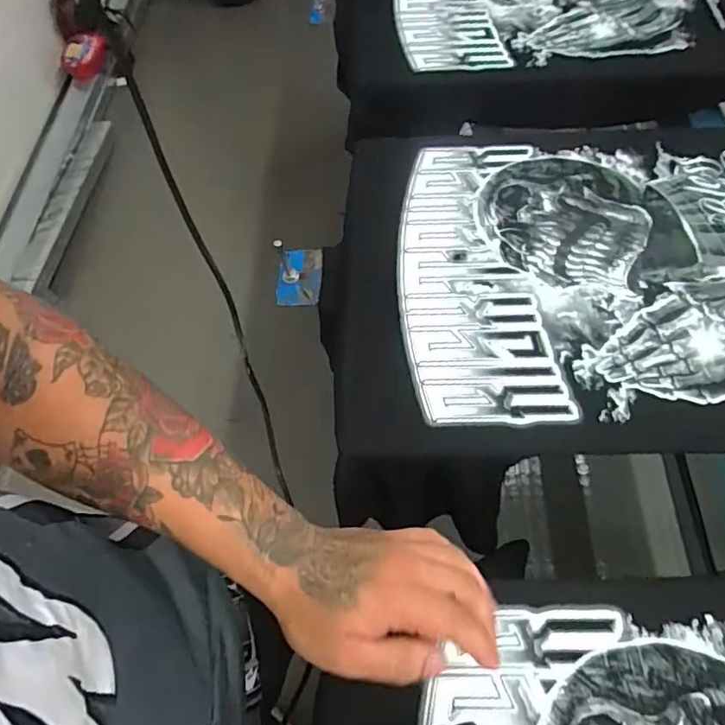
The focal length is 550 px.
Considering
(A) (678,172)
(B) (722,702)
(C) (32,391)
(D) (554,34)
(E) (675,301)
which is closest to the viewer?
(C) (32,391)

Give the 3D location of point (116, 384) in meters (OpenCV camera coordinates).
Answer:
(-0.149, 0.012, 0.349)

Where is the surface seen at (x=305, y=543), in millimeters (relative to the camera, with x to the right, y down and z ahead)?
(-37, 120, 380)

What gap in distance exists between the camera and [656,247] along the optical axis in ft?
1.844

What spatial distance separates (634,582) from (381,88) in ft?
2.266

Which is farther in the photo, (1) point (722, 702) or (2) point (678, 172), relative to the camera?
(2) point (678, 172)

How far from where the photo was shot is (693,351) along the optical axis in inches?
19.79

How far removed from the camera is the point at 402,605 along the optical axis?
35.3 cm

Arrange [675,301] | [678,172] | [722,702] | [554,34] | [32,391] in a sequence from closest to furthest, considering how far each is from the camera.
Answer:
[32,391], [722,702], [675,301], [678,172], [554,34]

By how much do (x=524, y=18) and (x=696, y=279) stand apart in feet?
1.606

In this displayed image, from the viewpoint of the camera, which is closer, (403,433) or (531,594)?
(531,594)

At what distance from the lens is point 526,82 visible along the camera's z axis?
737 mm

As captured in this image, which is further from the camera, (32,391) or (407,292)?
(407,292)

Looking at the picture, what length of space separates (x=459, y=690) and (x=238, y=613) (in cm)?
19.4

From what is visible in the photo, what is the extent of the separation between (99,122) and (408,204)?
1494 millimetres

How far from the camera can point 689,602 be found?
413 mm

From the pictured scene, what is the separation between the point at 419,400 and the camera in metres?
0.509

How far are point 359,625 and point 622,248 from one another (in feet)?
1.483

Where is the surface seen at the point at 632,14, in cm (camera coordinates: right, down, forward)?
(39.8, -51.2, 75.5)

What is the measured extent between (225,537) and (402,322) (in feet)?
0.876

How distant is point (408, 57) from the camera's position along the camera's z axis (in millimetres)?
757

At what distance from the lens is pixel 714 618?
0.407m

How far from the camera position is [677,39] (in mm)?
715
